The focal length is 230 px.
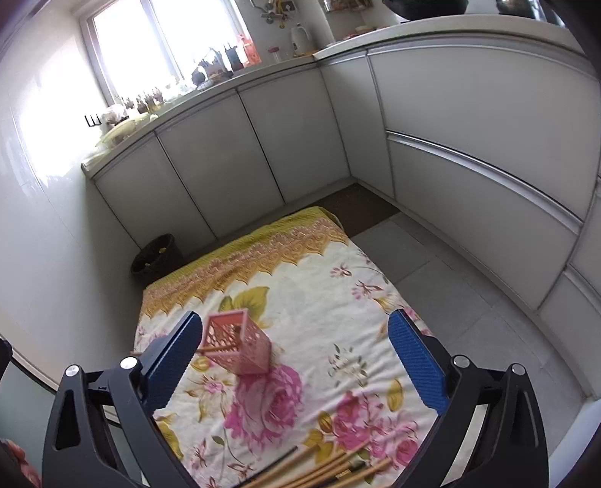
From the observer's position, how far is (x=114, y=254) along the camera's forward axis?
77.8 centimetres

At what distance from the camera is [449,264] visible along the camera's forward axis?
72.3 cm

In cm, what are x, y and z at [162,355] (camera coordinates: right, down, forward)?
(-5.3, 4.2, 7.1)

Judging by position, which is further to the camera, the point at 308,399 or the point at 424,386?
the point at 308,399

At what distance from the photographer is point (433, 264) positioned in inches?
29.50

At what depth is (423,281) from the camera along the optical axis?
28.30 inches

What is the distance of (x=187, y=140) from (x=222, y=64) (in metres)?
0.707

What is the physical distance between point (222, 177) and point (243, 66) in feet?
2.791

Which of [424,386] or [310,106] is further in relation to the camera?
[310,106]

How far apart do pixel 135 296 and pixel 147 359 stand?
101.7 centimetres

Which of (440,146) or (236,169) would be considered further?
(236,169)

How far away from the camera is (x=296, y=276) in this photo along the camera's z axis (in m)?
0.490

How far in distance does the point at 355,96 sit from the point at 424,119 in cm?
36.0

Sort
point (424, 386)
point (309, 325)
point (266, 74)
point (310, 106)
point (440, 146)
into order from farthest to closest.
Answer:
point (310, 106), point (266, 74), point (440, 146), point (309, 325), point (424, 386)

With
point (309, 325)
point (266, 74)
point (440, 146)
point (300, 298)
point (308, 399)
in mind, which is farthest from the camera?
point (266, 74)

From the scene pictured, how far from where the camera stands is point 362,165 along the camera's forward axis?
1.061 metres

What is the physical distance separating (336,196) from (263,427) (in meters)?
1.178

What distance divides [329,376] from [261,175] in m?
0.954

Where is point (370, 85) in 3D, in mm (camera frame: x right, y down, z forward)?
(249, -563, 668)

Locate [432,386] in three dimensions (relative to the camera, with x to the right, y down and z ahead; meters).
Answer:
(0.048, 0.051, 0.063)

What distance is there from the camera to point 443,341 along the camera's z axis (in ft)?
1.774

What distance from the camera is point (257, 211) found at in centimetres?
117.0

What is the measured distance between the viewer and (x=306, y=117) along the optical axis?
3.243 feet
